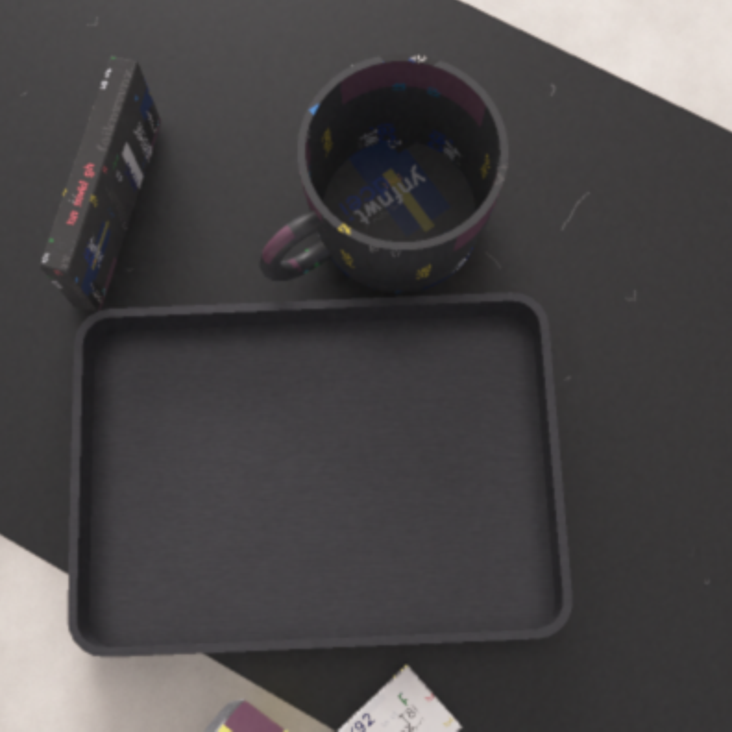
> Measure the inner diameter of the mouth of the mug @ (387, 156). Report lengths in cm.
9 centimetres.
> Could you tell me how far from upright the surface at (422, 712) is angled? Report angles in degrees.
90°.
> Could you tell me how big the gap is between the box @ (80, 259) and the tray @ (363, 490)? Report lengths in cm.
1 centimetre.
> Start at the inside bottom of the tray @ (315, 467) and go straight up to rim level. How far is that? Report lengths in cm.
3 centimetres.
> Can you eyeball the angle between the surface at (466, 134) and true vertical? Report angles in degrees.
4°.
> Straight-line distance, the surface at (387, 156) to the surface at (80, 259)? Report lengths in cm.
17 centimetres.
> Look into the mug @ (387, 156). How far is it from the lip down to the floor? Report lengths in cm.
8 centimetres.
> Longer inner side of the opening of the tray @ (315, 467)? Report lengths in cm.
22 centimetres.
